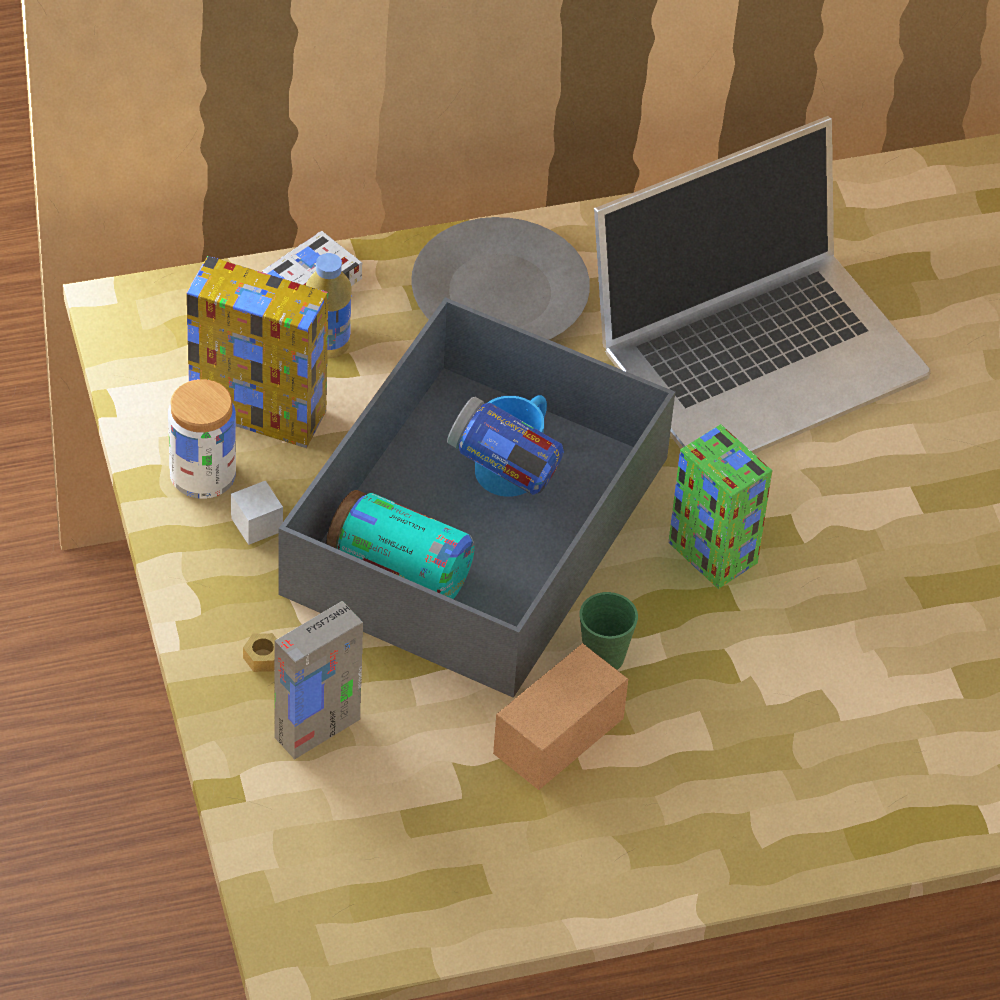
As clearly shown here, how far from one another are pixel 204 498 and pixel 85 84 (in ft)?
1.717

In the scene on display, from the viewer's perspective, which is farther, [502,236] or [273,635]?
[502,236]

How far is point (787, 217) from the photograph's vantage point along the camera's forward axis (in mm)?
4589

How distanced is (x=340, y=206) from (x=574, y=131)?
310 millimetres

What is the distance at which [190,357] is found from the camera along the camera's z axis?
4393 mm

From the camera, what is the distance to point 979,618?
4.329 meters

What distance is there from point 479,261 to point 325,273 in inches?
10.74

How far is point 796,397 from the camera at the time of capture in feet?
14.809

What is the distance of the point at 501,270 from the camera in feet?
15.202

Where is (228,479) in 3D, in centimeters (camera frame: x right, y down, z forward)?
(-31.4, -2.4, 437.8)

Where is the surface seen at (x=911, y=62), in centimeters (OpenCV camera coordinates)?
(52.6, -56.0, 484.1)

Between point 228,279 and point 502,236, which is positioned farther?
point 502,236

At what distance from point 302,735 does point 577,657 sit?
31.5cm

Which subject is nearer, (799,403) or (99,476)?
(799,403)

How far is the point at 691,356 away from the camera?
4.546 meters

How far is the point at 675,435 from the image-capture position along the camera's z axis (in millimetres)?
4468

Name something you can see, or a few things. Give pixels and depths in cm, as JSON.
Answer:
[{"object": "jar", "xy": [506, 445], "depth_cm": 426.9}, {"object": "plate", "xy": [504, 274], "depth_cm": 463.0}]

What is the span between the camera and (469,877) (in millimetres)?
4071
